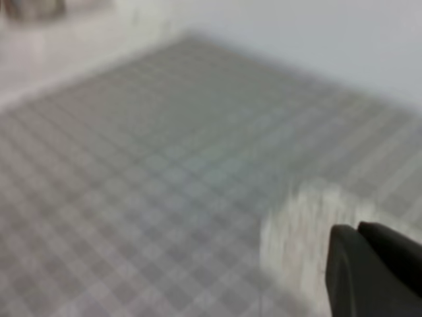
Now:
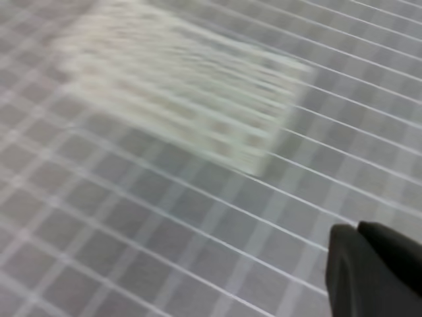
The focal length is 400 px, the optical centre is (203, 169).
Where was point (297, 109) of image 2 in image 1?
out of view
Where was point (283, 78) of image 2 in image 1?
out of view
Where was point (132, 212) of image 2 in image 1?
out of view
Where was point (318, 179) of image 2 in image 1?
out of view
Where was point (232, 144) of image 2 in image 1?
out of view
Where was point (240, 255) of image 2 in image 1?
out of view
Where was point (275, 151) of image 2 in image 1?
out of view
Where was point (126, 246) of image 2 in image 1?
out of view
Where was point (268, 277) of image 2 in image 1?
out of view
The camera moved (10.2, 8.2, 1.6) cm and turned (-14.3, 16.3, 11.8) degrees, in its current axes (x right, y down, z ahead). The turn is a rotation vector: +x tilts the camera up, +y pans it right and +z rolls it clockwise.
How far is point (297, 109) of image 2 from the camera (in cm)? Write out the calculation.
Match in image 1: out of view, so can't triangulate
Depth ≈ 45.6 cm
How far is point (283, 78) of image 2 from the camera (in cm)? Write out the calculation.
Match in image 1: out of view, so can't triangulate
Depth ≈ 48.3 cm
